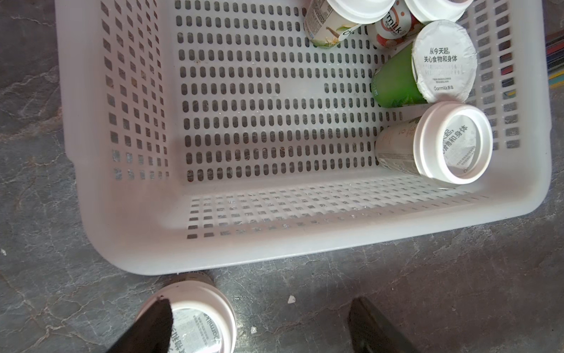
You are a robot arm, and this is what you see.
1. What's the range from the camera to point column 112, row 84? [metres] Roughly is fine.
It's about 0.14 m away.
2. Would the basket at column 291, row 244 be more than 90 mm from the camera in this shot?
yes
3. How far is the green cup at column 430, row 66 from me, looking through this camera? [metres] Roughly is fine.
0.23 m.
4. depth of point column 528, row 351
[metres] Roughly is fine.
Maybe 0.36 m.
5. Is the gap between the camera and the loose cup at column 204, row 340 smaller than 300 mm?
yes
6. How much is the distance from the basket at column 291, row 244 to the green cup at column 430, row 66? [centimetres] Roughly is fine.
Somewhere around 20 cm.
